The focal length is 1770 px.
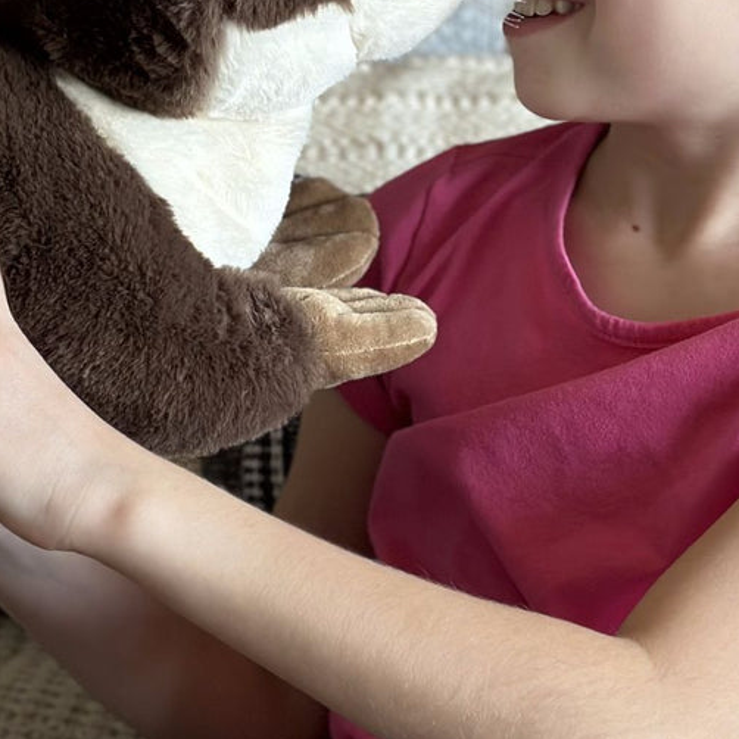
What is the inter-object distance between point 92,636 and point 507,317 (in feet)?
0.94

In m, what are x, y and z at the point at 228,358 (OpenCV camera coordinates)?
(-0.06, 0.00, 0.70)

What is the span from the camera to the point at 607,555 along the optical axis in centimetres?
87

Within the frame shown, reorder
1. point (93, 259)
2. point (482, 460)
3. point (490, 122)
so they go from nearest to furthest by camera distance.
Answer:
point (93, 259), point (482, 460), point (490, 122)

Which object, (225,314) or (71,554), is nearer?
(225,314)

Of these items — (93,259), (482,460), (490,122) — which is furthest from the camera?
(490,122)

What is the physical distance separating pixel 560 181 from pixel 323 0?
342 mm

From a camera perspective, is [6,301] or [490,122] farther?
[490,122]

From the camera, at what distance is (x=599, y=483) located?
0.89 meters

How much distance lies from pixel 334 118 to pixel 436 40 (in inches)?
6.0

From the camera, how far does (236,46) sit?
0.68 meters

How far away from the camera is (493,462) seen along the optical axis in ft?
2.97

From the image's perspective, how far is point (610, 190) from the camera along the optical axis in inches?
39.3

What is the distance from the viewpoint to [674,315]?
933 mm

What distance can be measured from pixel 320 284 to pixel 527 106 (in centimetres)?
16

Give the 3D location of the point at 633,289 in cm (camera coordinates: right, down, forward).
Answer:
(14, -4, 96)

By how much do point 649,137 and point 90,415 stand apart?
41 centimetres

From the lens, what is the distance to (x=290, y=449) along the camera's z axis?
1.14 metres

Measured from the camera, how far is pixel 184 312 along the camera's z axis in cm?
69

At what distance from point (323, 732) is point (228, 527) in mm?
329

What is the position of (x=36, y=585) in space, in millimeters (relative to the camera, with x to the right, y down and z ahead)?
(-179, 116, 960)

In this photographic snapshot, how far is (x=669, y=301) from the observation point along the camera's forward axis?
0.94 m

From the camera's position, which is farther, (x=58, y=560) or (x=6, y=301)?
(x=58, y=560)
